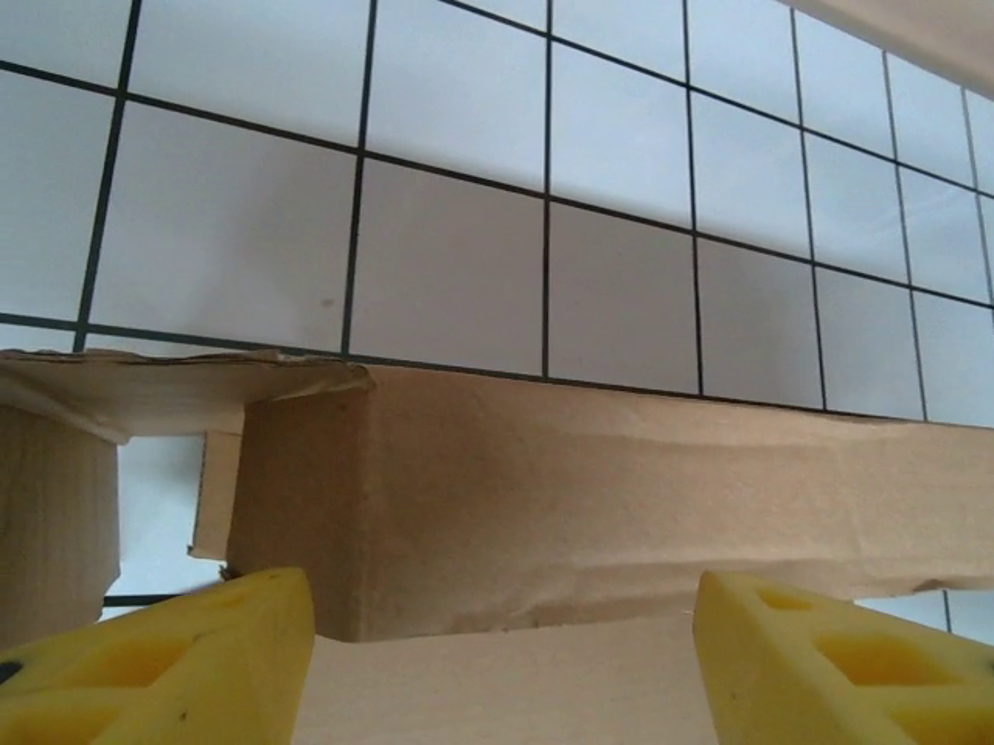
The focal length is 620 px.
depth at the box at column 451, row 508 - 10.9 centimetres
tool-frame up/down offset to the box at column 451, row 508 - up by 0.3 centimetres
